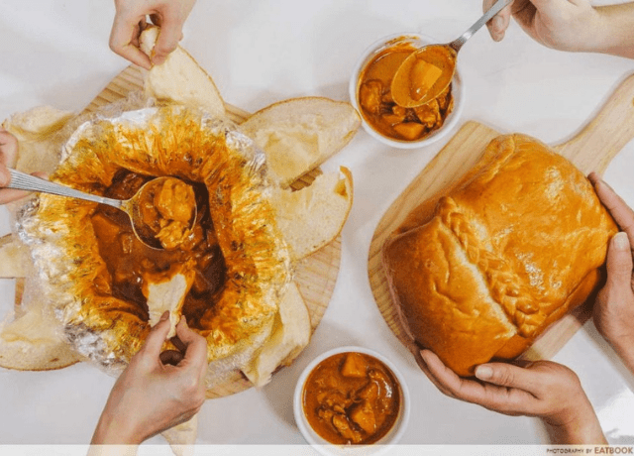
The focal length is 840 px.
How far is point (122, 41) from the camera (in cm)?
74.5
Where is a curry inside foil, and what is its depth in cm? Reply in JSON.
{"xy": [125, 268], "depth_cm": 78.9}
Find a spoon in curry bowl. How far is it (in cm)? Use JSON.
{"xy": [144, 208], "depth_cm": 75.6}
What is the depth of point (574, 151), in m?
0.826
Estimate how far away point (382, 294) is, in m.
0.832
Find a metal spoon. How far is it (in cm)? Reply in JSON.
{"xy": [118, 204], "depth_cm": 75.8}
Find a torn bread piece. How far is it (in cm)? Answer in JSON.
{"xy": [301, 134], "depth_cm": 79.5}
